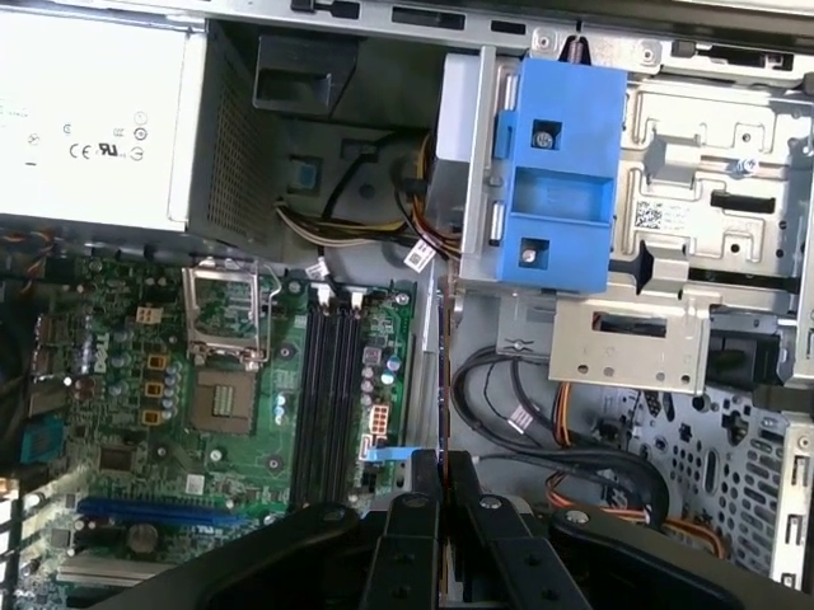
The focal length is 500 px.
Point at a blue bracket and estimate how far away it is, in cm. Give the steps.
Location: (557, 140)
Edge pixels: (543, 287), (565, 63)
Apparent size = √((565 − 543)² + (287 − 63)²) = 225 px
True size ≈ 8.1 cm
Depth = focal length × true size ÷ apparent size = 500 × 8.1 ÷ 225 = 18.0 cm
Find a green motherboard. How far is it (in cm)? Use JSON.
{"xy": [176, 447], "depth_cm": 33.2}
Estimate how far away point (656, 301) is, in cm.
19.2
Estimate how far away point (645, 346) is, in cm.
19.1
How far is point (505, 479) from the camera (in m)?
0.350
